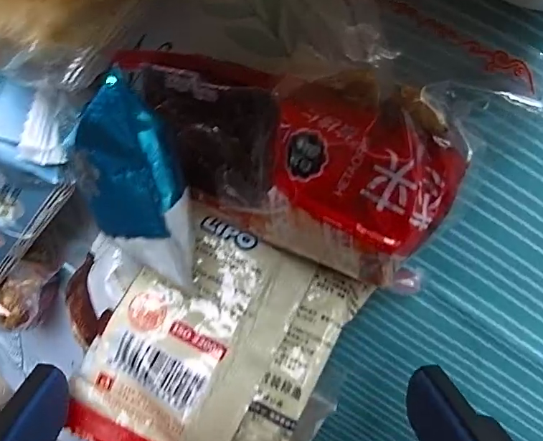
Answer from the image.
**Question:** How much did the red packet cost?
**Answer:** The photo can't tell me its price.

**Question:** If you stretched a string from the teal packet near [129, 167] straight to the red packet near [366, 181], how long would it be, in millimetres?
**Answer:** They're about 49 mm apart.

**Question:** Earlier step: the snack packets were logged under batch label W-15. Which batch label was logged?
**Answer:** Batch label W-15

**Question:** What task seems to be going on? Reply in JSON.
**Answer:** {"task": "picking up or sorting packaged snacks"}

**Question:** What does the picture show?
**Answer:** Several wrapped snack packets, including a red one, a shiny blue one and a beige one with a barcode, lie piled on a teal ridged surface between two dark gripper tips.

